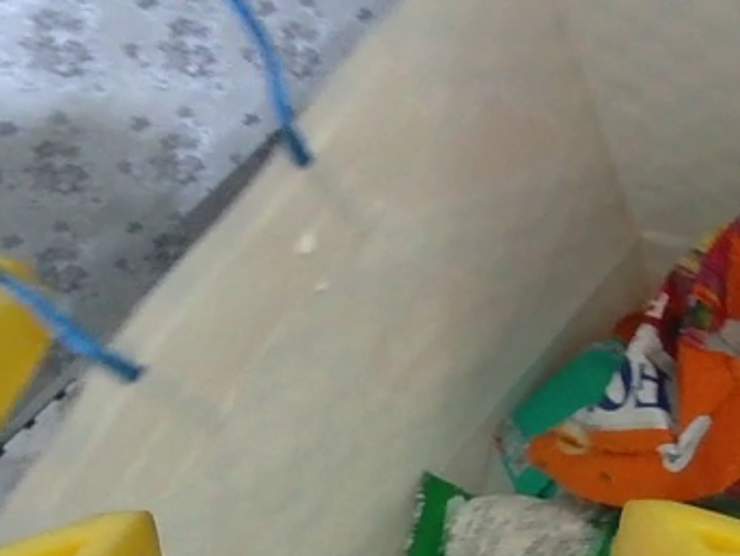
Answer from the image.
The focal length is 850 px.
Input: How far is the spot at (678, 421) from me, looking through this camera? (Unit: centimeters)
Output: About 25.3 centimeters.
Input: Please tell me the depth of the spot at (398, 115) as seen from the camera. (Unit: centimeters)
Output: About 24.9 centimeters.
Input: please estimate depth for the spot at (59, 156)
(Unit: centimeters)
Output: About 54.5 centimeters.
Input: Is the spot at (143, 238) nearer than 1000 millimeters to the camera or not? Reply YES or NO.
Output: YES.
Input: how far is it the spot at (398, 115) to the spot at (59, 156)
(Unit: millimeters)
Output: About 364 millimeters.
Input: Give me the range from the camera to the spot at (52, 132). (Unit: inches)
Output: About 20.9 inches.
